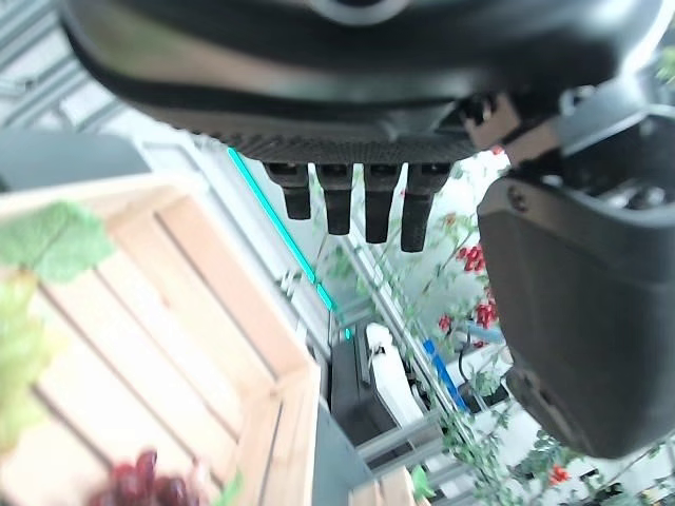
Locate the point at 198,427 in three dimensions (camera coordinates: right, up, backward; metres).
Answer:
(-0.175, -0.185, -0.368)

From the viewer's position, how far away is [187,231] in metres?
0.396

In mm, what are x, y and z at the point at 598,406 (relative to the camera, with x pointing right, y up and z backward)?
(49, -29, -65)

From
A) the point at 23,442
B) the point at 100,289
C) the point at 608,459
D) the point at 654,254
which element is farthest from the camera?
the point at 100,289

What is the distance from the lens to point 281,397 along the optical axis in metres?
0.462

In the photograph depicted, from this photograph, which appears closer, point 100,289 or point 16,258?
point 16,258

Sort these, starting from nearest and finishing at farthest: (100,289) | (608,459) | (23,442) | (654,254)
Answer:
1. (654,254)
2. (608,459)
3. (23,442)
4. (100,289)

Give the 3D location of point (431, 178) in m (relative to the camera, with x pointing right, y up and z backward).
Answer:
(0.029, 0.032, -0.119)

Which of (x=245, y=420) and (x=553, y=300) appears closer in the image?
(x=553, y=300)

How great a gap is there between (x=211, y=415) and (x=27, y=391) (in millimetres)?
190

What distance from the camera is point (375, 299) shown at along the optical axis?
0.871m

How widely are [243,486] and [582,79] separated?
18.05 inches

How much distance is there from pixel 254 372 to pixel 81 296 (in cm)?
21.8

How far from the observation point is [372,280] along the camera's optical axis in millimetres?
859

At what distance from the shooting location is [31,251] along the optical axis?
24.8 centimetres

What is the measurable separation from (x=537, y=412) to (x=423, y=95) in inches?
3.19

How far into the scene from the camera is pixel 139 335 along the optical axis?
1.164 ft

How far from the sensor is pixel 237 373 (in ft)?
1.454

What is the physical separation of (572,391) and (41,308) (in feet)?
1.250

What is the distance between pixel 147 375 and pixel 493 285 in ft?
1.247

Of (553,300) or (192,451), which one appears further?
(192,451)

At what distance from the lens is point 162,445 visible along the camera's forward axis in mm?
319

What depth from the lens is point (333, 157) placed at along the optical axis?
79mm
